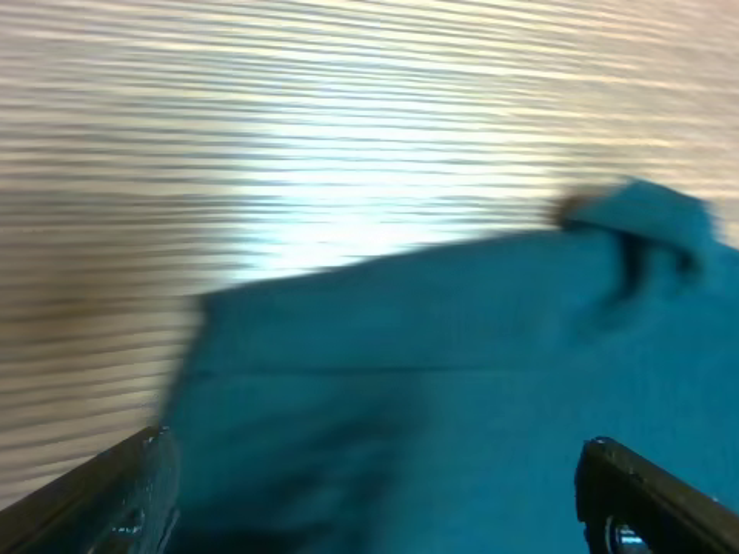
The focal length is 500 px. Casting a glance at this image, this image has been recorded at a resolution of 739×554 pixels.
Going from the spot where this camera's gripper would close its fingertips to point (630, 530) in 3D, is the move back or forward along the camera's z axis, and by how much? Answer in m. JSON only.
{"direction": "back", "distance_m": 0.019}

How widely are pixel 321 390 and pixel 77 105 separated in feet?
0.336

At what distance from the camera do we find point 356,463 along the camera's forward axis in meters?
0.150

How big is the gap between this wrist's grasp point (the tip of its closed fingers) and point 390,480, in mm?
65

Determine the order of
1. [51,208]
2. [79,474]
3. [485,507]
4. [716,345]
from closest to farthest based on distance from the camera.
[79,474] → [51,208] → [485,507] → [716,345]

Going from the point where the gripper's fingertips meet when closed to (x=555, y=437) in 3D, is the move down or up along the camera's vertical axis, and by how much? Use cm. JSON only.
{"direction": "down", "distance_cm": 2.2}

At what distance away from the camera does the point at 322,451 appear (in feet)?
0.484

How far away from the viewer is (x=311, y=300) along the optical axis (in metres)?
0.146

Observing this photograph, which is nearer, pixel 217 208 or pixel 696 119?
pixel 217 208

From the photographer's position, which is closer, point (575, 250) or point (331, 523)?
point (331, 523)

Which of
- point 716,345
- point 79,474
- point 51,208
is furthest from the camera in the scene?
point 716,345

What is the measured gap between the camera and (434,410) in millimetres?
158

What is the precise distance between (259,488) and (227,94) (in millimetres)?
113

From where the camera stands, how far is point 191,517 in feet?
0.451

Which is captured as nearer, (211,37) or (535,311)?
(211,37)

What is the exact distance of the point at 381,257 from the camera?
0.157m

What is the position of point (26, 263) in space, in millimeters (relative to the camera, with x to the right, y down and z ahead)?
(-89, -3, 131)

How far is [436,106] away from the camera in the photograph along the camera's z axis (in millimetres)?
165

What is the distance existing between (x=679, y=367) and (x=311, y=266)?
146 mm

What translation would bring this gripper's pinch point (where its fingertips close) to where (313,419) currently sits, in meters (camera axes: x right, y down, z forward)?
(-0.018, 0.008, 0.052)

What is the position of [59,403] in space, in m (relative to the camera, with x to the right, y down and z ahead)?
(-0.081, 0.033, 0.132)

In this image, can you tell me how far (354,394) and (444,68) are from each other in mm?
110

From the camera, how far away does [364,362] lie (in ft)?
0.495

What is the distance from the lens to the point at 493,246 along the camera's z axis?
0.165m

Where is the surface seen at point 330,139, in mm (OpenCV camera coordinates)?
(-12, -42, 154)

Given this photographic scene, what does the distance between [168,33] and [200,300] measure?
76 millimetres

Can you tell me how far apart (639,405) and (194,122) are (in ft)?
0.591
